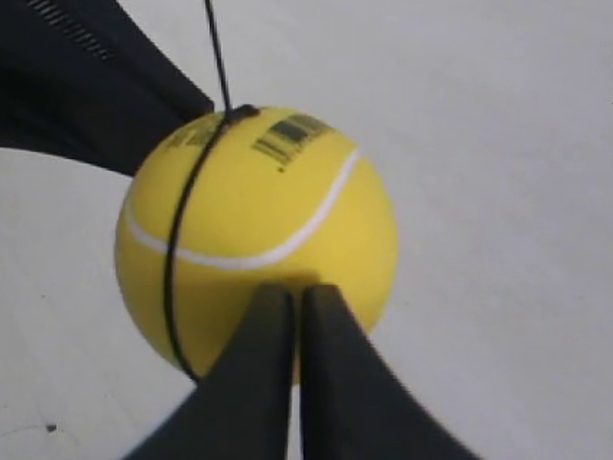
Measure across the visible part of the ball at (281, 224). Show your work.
Actual span ≈ 4.9 cm
Endpoints: (116, 270), (387, 196)
Span in the image = √((387 - 116)² + (270 - 196)²) = 281 px
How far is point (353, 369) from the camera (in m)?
0.087
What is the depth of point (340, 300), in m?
0.108
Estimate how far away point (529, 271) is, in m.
0.327
